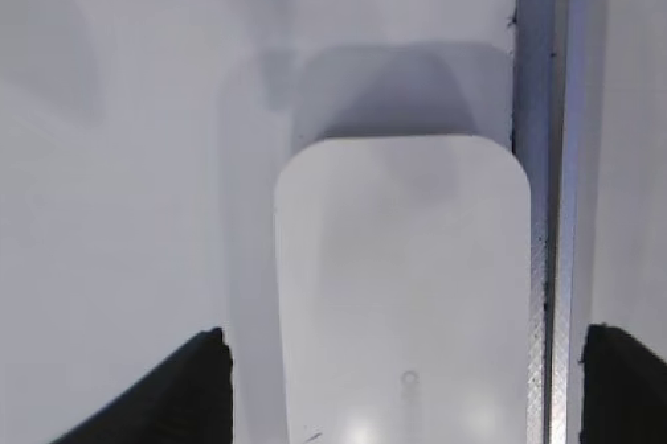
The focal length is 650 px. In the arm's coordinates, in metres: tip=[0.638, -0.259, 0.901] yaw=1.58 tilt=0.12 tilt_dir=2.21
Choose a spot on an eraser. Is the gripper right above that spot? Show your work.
Eraser: at (402, 245)
Where the gripper would land: (385, 270)
Error right in the image ≈ 0.004 m
Error up in the image ≈ 0.007 m
Image right, in the arm's axes = (cos(yaw), sin(yaw)) = (cos(1.58), sin(1.58)) = (-0.009, 1.000)
Image up, in the arm's axes = (-sin(yaw), cos(yaw)) = (-1.000, -0.009)
Move = error right × image right + error up × image up = 0.004 × (-0.009, 1.000) + 0.007 × (-1.000, -0.009) = (-0.007, 0.004) m
New position = tip + move = (0.638, -0.259) + (-0.007, 0.004) = (0.631, -0.255) m
Distance to move = √((-0.007)² + 0.004²) = 0.008 m
Lined up (within 0.02 m)? 0.008 < 0.02, so yes
